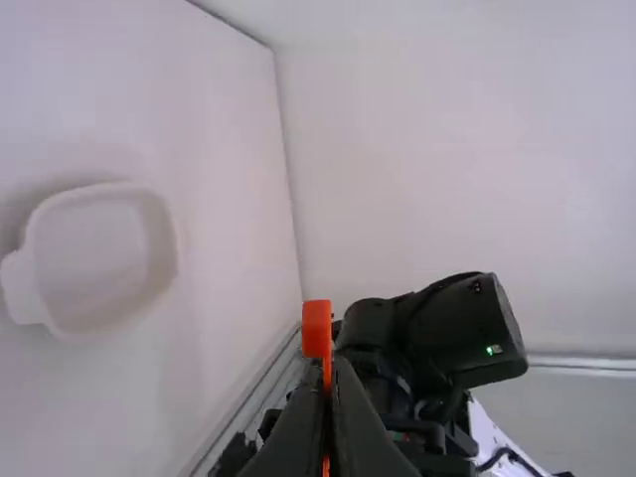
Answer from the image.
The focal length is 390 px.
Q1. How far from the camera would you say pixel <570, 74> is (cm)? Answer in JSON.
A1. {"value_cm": 78}

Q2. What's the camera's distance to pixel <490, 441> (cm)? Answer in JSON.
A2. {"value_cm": 33}

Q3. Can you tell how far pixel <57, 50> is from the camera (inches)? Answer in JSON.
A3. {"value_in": 15}

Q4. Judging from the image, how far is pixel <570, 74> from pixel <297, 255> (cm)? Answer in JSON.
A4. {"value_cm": 73}

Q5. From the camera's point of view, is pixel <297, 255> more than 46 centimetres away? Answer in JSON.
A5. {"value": true}

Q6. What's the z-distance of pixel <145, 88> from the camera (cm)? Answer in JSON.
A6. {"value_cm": 51}

